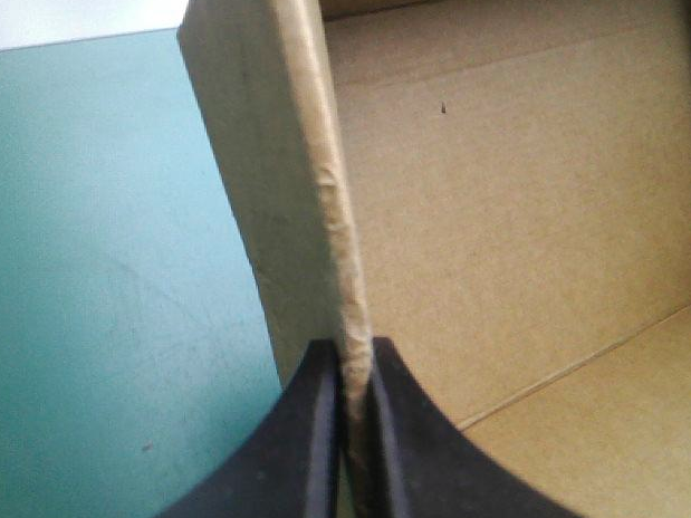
Let me know whether the surface at (13, 120) is farther from the camera than 82 centimetres. (Y/N)
=> N
Let me know whether the surface at (194, 145) is farther from the camera than 90 centimetres. (Y/N)
=> N
Let me know whether the surface at (94, 232) is farther from the camera than 60 centimetres. (Y/N)
=> N
